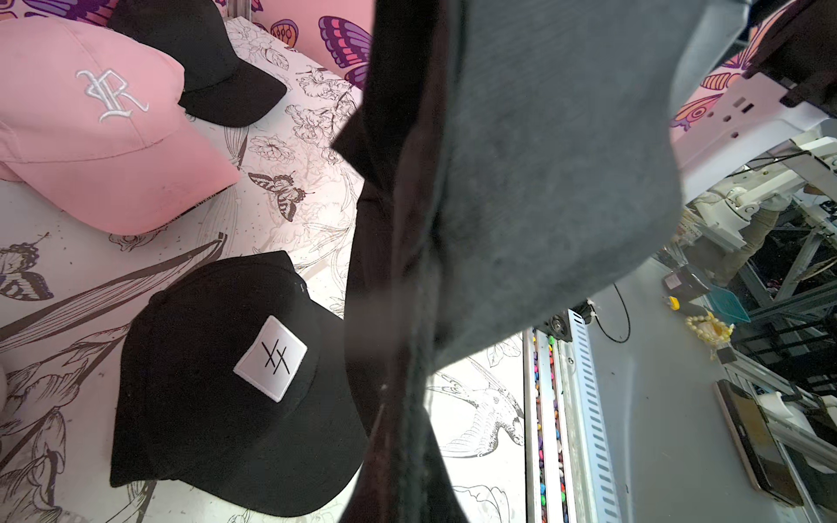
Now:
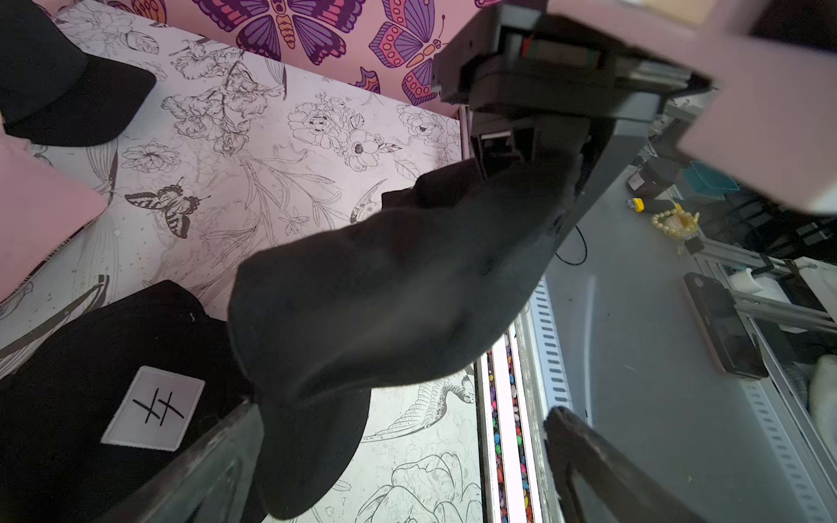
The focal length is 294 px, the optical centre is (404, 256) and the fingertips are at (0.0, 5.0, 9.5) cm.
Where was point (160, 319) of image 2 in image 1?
[282, 280]
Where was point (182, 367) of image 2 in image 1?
[294, 328]
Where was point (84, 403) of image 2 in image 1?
[226, 332]
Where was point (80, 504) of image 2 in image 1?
[205, 423]
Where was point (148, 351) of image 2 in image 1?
[274, 305]
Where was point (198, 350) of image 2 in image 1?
[304, 317]
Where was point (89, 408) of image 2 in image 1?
[229, 337]
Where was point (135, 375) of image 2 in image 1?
[265, 320]
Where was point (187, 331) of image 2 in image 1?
[299, 298]
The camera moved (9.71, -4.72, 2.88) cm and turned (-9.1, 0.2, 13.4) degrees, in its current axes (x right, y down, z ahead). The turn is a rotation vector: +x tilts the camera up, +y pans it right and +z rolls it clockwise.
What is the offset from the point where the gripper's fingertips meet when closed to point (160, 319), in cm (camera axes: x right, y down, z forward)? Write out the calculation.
Same point in image 1: (282, 280)
Lens distortion: small
With the camera's turn undone = (282, 280) rotated by (9.1, -0.2, -13.4) degrees = (285, 261)
Parallax in x = 285 - 160 = 125 px
Pixels from centre = 285 - 404 = -119 px
Depth = (focal length · move right - pixels from centre · move ahead) / parallax = (294 · 9.71 - (-119) · 2.88) / 125 = (2854.74 - (-342.72)) / 125 = 3197.46 / 125 = 25.6 cm
Right of the camera ≈ -21.3 cm
Down from the camera ≈ 5.2 cm
From the fingertips = (right, down, depth) - fingertips = (-21.3, 5.2, 25.6) - (0.0, 5.0, 9.5) = (-21.3, 0.2, 16.1) cm
Between the fingers? no
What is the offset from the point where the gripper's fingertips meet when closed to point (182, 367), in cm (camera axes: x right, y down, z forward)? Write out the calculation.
Same point in image 1: (294, 328)
Lens distortion: small
With the camera's turn undone = (294, 328) rotated by (9.1, -0.2, -13.4) degrees = (310, 303)
Parallax in x = 310 - 182 = 128 px
Pixels from centre = 310 - 404 = -94 px
Depth = (focal length · move right - pixels from centre · move ahead) / parallax = (294 · 9.71 - (-94) · 2.88) / 128 = (2854.74 - (-270.72)) / 128 = 3125.46 / 128 = 24.4 cm
Right of the camera ≈ -18.4 cm
Down from the camera ≈ 8.7 cm
From the fingertips = (right, down, depth) - fingertips = (-18.4, 8.7, 24.4) - (0.0, 5.0, 9.5) = (-18.4, 3.7, 14.9) cm
Between the fingers? no
